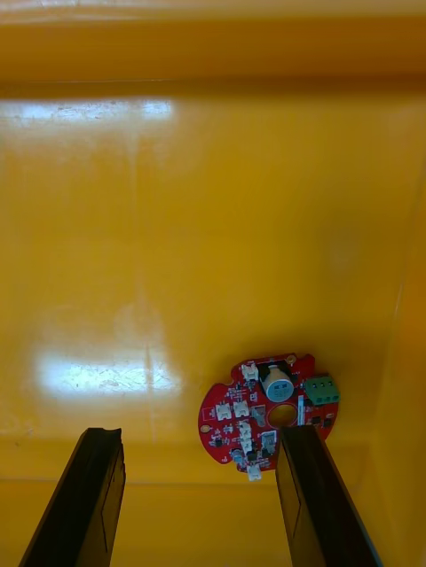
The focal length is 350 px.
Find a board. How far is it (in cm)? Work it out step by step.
Location: (265, 416)
Opposite edges: (204, 449), (326, 374)
Size in pixels = √((326 - 204)² + (449 - 374)²) = 143 px
Real size ≈ 9.1 cm
Distance = focal length · real size / size in pixels = 350 · 9.1 / 143 = 22.3 cm
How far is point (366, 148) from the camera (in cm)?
17.0
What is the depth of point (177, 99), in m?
0.17
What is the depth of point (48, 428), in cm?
24.4
